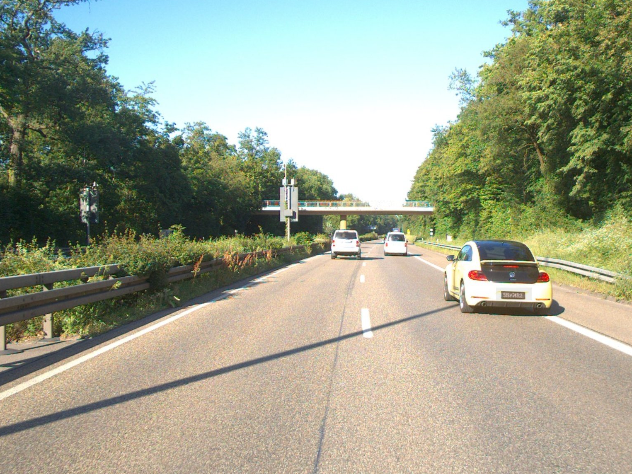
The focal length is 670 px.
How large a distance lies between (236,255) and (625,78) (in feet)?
46.8

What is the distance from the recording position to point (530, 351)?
8.94 metres

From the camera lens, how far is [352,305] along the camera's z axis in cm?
1449

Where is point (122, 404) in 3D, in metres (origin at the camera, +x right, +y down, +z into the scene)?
(-1.72, 1.42, 6.04)

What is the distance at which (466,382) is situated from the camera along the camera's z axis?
7.15 metres

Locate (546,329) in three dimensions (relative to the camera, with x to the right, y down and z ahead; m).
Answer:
(3.94, 1.50, 11.32)

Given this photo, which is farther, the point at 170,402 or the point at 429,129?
the point at 429,129

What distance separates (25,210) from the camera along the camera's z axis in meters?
43.2

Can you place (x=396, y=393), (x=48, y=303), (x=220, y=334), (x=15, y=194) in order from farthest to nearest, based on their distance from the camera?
(x=15, y=194), (x=220, y=334), (x=48, y=303), (x=396, y=393)

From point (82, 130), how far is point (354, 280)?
2782 centimetres

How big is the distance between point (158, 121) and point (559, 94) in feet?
152

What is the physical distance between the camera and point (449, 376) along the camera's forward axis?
290 inches

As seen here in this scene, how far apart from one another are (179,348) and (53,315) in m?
2.36

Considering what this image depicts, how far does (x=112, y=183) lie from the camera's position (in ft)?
175

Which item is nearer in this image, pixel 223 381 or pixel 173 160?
pixel 223 381

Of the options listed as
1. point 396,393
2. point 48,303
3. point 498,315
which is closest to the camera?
point 396,393

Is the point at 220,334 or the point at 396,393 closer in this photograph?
the point at 396,393

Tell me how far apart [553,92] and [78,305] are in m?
25.6

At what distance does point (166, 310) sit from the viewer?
42.9ft

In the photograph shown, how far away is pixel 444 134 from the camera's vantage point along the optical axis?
218ft

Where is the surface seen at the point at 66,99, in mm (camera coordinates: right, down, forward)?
(-14316, -7548, 39012)

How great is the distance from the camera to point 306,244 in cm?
4913

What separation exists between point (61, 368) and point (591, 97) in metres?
26.9
